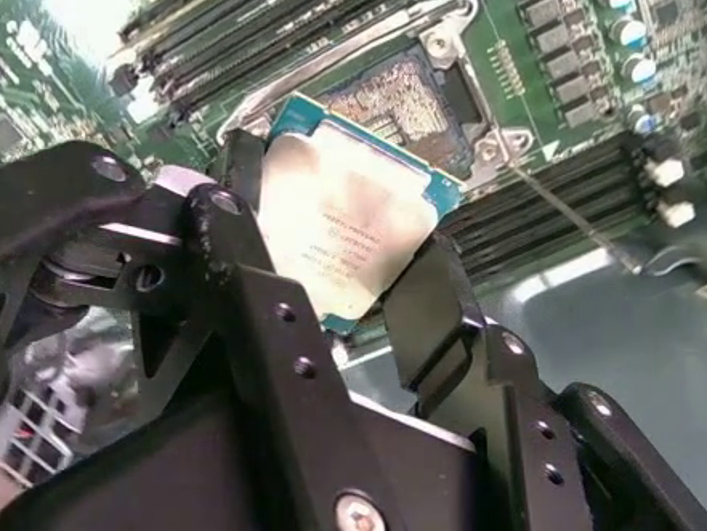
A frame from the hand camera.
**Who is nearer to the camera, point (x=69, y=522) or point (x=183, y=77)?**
point (x=69, y=522)

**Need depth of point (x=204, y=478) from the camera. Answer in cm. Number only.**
6.5

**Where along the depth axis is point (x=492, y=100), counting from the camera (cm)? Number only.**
23.6

